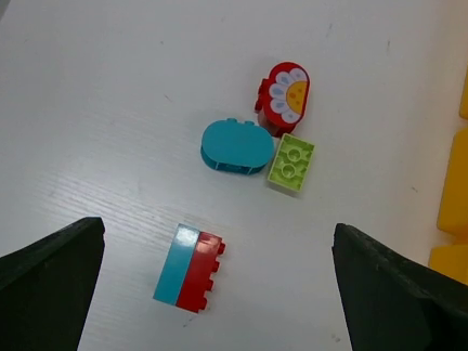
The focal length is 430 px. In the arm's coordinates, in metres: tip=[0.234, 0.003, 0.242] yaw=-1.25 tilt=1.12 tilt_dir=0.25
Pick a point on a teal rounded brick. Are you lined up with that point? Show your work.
Teal rounded brick: pixel (235, 145)
Where the gripper would land if lowered vertically: (192, 261)
Error right in the image ≈ 0.034 m
Error up in the image ≈ 0.099 m
Image right, in the arm's axes = (cos(yaw), sin(yaw)) = (cos(-1.25), sin(-1.25)) = (0.315, -0.949)
Image up, in the arm's axes = (-sin(yaw), cos(yaw)) = (0.949, 0.315)
Move = error right · image right + error up · image up = 0.034 · (0.315, -0.949) + 0.099 · (0.949, 0.315) = (0.105, -0.001) m
Goal = tip + move = (0.234, 0.003) + (0.105, -0.001) = (0.339, 0.002) m
Distance to move = √(0.105² + (-0.001)²) = 0.105 m
Lined up (within 0.02 m)? 0.105 ≥ 0.02, so no
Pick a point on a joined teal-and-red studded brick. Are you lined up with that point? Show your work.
Joined teal-and-red studded brick: pixel (189, 268)
Where the gripper would land if lowered vertically: (192, 261)
Error right in the image ≈ -0.003 m
Error up in the image ≈ -0.005 m
Image right, in the arm's axes = (cos(yaw), sin(yaw)) = (cos(-1.25), sin(-1.25)) = (0.315, -0.949)
Image up, in the arm's axes = (-sin(yaw), cos(yaw)) = (0.949, 0.315)
Move = error right · image right + error up · image up = -0.003 · (0.315, -0.949) + (-0.005) · (0.949, 0.315) = (-0.006, 0.001) m
Goal = tip + move = (0.234, 0.003) + (-0.006, 0.001) = (0.228, 0.004) m
Distance to move = √((-0.006)² + 0.001²) = 0.006 m
Lined up (within 0.02 m)? 0.006 < 0.02, so yes
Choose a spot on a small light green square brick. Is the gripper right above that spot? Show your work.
Small light green square brick: pixel (291, 160)
Where the gripper would land if lowered vertically: (192, 261)
Error right in the image ≈ 0.086 m
Error up in the image ≈ 0.091 m
Image right, in the arm's axes = (cos(yaw), sin(yaw)) = (cos(-1.25), sin(-1.25)) = (0.315, -0.949)
Image up, in the arm's axes = (-sin(yaw), cos(yaw)) = (0.949, 0.315)
Move = error right · image right + error up · image up = 0.086 · (0.315, -0.949) + 0.091 · (0.949, 0.315) = (0.113, -0.053) m
Goal = tip + move = (0.234, 0.003) + (0.113, -0.053) = (0.347, -0.050) m
Distance to move = √(0.113² + (-0.053)²) = 0.125 m
Lined up (within 0.02 m)? 0.125 ≥ 0.02, so no
